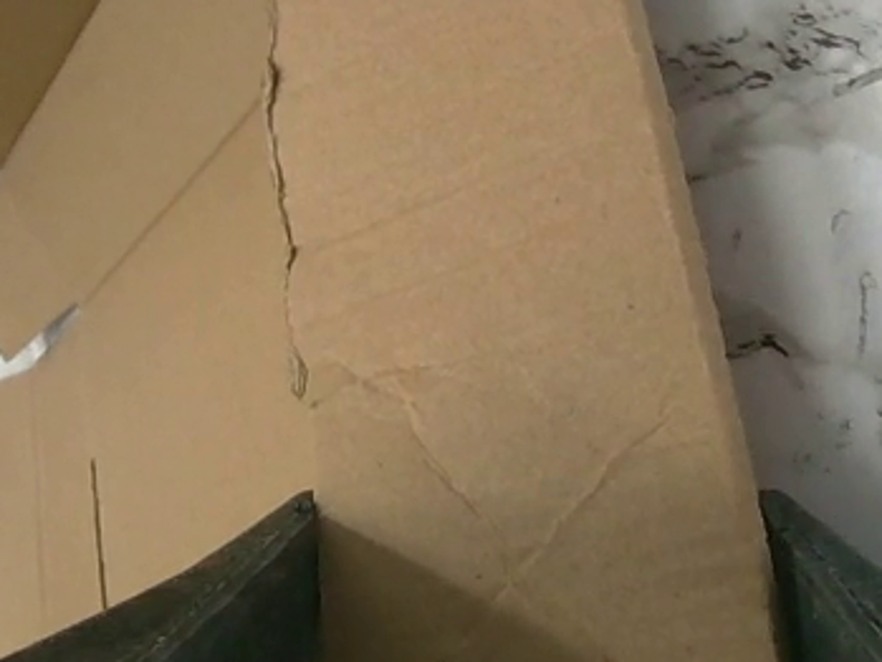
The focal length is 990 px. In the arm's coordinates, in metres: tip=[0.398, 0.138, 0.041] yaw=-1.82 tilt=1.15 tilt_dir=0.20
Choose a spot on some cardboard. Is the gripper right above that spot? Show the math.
Cardboard: pixel (342, 185)
Going straight down, the gripper lands at: (550, 513)
Gap right in the picture ≈ -0.014 m
Gap up in the picture ≈ 0.049 m
Picture right, in the arm's axes = (cos(yaw), sin(yaw)) = (cos(-1.82), sin(-1.82)) = (-0.247, -0.969)
Picture up, in the arm's axes = (-sin(yaw), cos(yaw)) = (0.969, -0.247)
Move = gap right × picture right + gap up × picture up = -0.014 × (-0.247, -0.969) + 0.049 × (0.969, -0.247) = (0.051, 0.001) m
Target = tip + move = (0.398, 0.138) + (0.051, 0.001) = (0.449, 0.139) m
Distance to move = √(0.051² + 0.001²) = 0.051 m
Lined up (within 0.02 m)? 0.051 ≥ 0.02, so no
